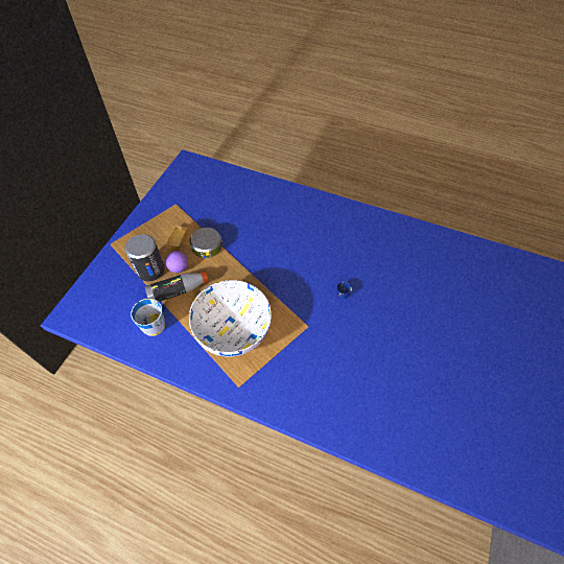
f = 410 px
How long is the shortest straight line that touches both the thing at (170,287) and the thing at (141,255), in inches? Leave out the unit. 1.1
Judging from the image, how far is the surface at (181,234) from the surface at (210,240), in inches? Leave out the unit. 4.2
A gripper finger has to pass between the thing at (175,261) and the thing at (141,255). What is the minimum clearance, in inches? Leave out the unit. 0.3
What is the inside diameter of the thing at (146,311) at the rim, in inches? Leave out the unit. 2.6
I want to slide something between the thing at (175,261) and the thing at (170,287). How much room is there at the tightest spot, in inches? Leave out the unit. 0.7
